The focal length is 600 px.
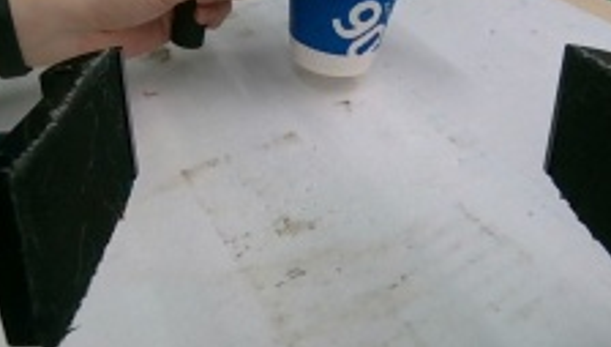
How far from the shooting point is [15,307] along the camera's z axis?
75 millimetres

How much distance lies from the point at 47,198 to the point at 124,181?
0.088 ft

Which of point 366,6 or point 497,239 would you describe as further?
point 366,6

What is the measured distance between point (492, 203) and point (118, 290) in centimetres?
19.7

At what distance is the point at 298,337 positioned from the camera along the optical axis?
265mm

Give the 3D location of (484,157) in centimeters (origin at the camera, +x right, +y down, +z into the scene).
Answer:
(10.6, -1.0, 35.4)

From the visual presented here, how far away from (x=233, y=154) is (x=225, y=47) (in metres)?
0.13

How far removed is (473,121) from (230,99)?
0.531 ft

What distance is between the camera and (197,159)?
0.36m

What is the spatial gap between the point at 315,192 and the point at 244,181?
0.04 m

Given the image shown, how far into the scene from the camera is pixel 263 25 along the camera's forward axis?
486mm

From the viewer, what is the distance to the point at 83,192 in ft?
0.29

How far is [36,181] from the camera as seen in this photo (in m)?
0.07

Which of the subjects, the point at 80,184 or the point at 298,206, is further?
the point at 298,206

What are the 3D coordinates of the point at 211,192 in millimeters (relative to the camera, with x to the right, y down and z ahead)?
(-53, 10, 335)

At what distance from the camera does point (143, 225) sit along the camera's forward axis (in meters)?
0.32

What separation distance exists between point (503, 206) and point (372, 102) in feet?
0.38

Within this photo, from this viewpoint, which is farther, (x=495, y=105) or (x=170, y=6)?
(x=495, y=105)

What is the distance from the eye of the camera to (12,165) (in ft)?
0.23

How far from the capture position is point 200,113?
0.39m

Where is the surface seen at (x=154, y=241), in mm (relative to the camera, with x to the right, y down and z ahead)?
(-78, 34, 308)

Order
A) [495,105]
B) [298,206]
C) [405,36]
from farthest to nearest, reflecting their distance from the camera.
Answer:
[405,36] > [495,105] > [298,206]

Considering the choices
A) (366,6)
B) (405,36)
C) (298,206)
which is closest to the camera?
(298,206)
